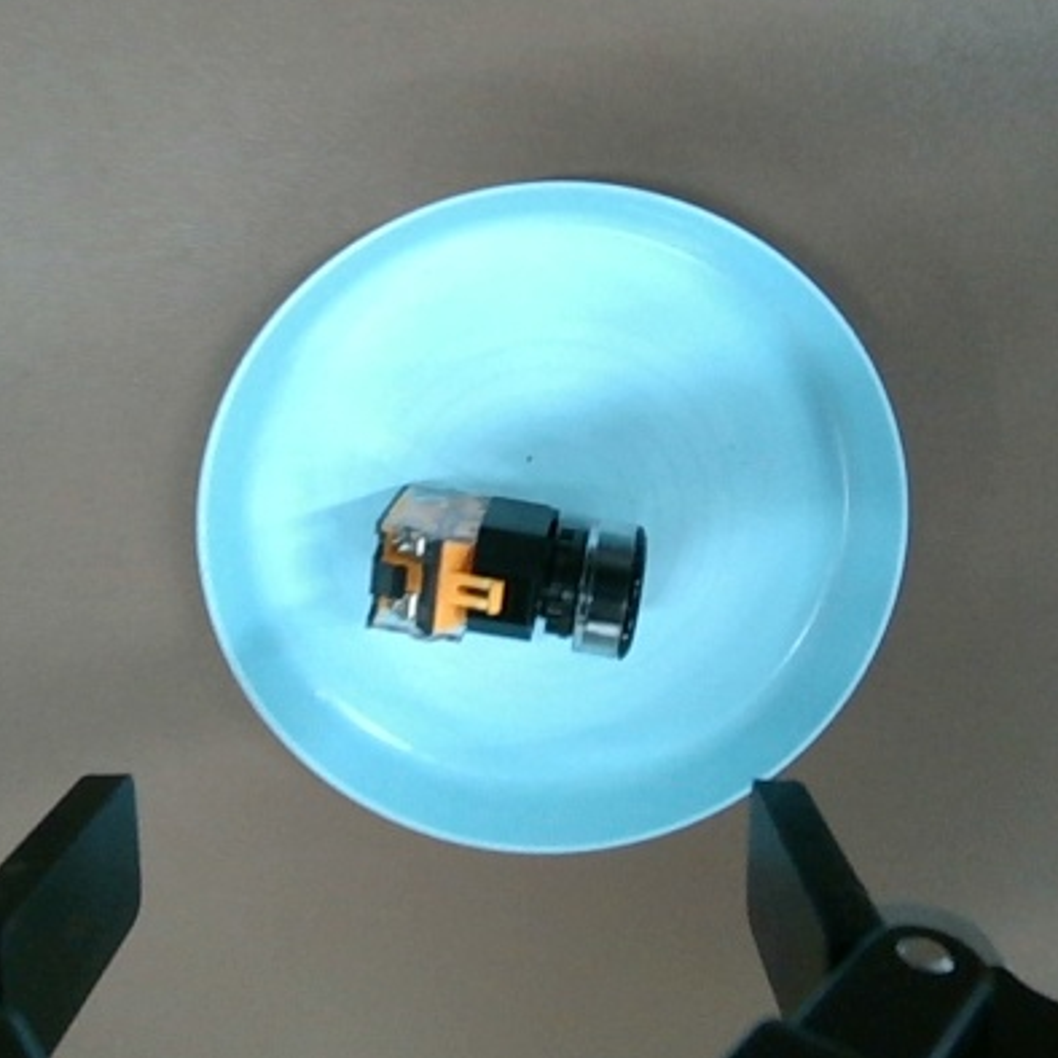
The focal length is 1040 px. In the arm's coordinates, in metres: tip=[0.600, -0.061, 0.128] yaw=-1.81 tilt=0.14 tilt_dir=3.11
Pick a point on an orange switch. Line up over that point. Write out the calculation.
Orange switch: at (508, 581)
Going straight down, the gripper lands at: (453, 615)
Error right in the image ≈ 0.014 m
Error up in the image ≈ 0.009 m
Image right, in the arm's axes = (cos(yaw), sin(yaw)) = (cos(-1.81), sin(-1.81)) = (-0.237, -0.972)
Image up, in the arm's axes = (-sin(yaw), cos(yaw)) = (0.972, -0.237)
Move = error right · image right + error up · image up = 0.014 · (-0.237, -0.972) + 0.009 · (0.972, -0.237) = (0.005, -0.016) m
Target = tip + move = (0.600, -0.061) + (0.005, -0.016) = (0.605, -0.077) m
Distance to move = √(0.005² + (-0.016)²) = 0.017 m
Lined up already (within 0.02 m)? 0.017 < 0.02, so yes
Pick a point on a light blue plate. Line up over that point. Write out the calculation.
Light blue plate: at (715, 379)
Going straight down, the gripper lands at: (453, 615)
Error right in the image ≈ 0.071 m
Error up in the image ≈ 0.051 m
Image right, in the arm's axes = (cos(yaw), sin(yaw)) = (cos(-1.81), sin(-1.81)) = (-0.237, -0.972)
Image up, in the arm's axes = (-sin(yaw), cos(yaw)) = (0.972, -0.237)
Move = error right · image right + error up · image up = 0.071 · (-0.237, -0.972) + 0.051 · (0.972, -0.237) = (0.033, -0.081) m
Target = tip + move = (0.600, -0.061) + (0.033, -0.081) = (0.633, -0.142) m
Distance to move = √(0.033² + (-0.081)²) = 0.087 m
Lined up already (within 0.02 m)? 0.087 ≥ 0.02, so no
